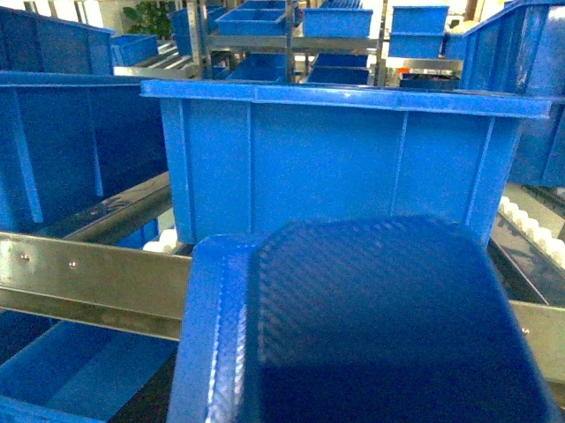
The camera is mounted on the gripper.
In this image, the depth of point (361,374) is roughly 6.0 cm.
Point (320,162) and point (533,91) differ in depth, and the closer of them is point (320,162).
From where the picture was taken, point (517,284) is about 34.8 cm away.
